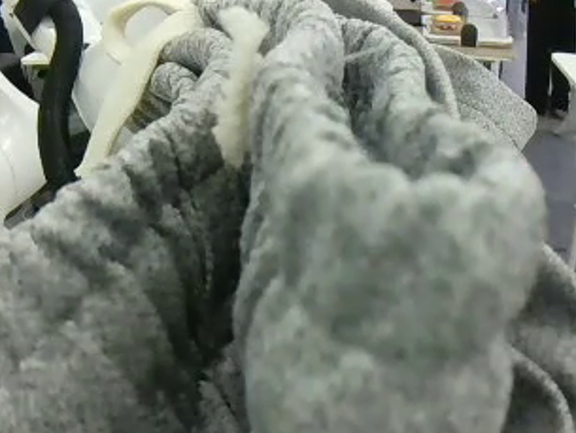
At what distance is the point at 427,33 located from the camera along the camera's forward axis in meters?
2.348

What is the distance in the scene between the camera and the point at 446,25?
2.346 metres

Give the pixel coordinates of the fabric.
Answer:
(333, 373)

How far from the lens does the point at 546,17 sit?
3.923 meters

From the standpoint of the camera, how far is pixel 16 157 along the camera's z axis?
697mm

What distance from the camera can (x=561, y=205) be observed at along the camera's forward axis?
3.103 meters

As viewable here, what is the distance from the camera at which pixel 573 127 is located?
4.061m

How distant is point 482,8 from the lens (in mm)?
2281
